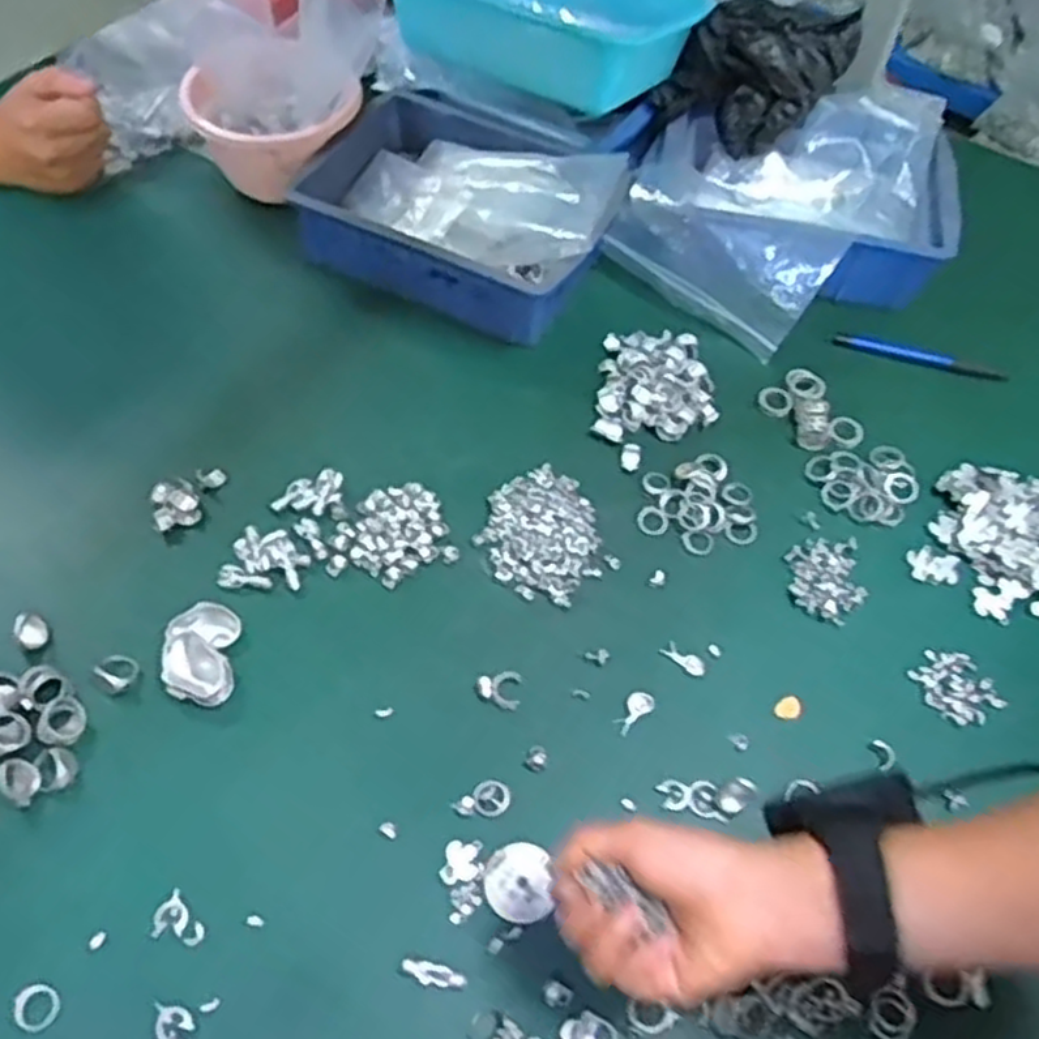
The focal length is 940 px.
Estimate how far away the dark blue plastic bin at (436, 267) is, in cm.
79.7
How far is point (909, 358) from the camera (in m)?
0.772
